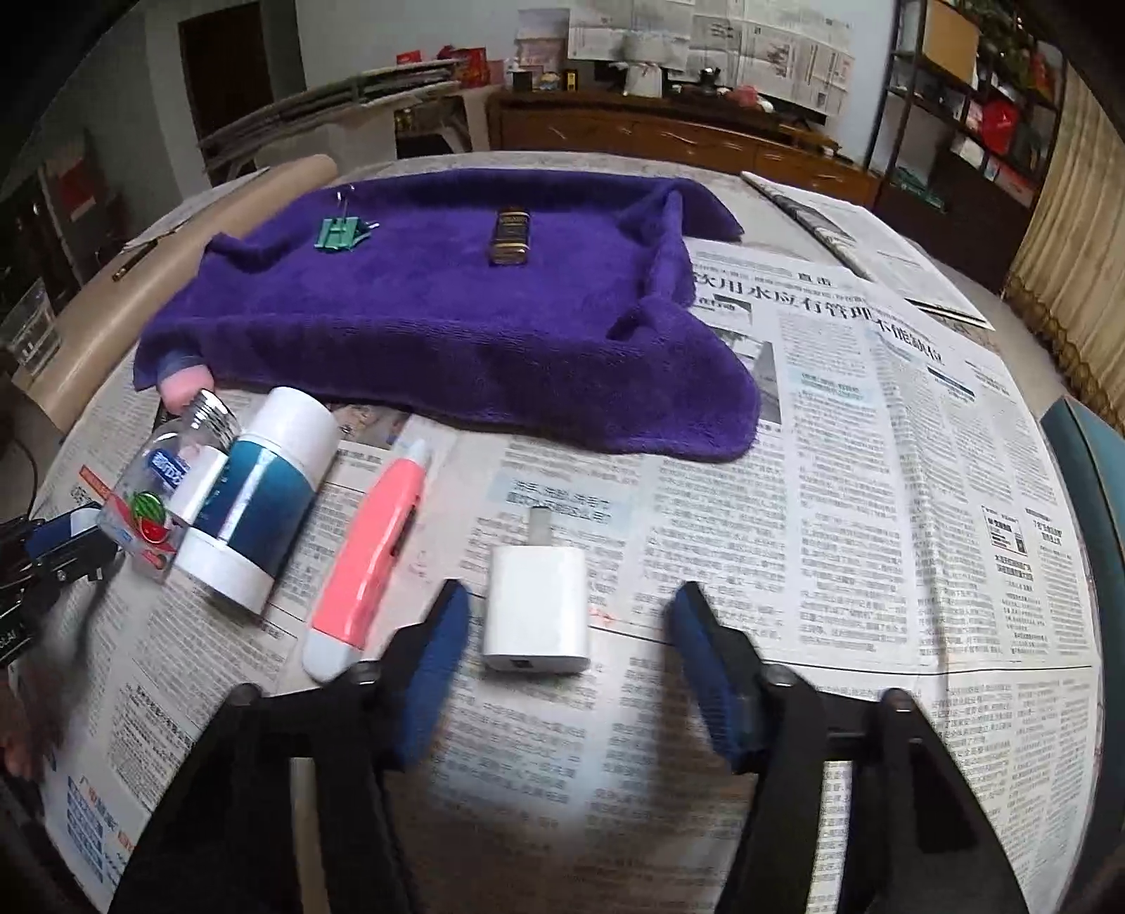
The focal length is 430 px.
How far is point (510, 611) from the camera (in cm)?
9.8
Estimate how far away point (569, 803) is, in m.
0.092
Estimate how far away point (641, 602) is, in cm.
12.5
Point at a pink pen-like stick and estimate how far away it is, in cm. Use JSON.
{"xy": [370, 556], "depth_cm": 12.0}
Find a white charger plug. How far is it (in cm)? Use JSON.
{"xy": [538, 612], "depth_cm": 9.7}
